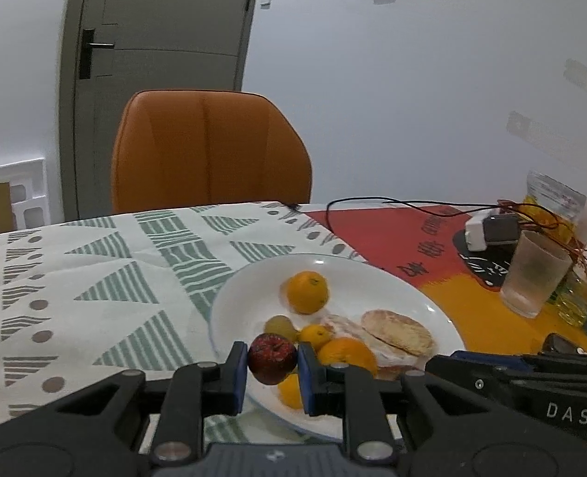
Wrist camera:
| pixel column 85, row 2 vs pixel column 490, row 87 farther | Pixel column 85, row 2 |
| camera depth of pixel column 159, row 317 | 10.7 inches |
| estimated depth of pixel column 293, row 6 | 48.6 inches |
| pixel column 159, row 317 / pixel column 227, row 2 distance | 66.4 inches |
